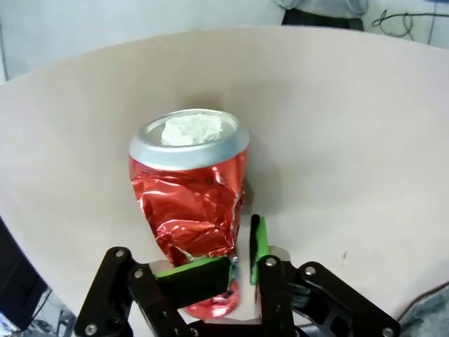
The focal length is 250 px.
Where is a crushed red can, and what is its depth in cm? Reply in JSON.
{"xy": [187, 186], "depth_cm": 10.3}
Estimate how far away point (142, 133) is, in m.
0.111
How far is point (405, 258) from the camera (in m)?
0.201
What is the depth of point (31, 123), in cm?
13.3
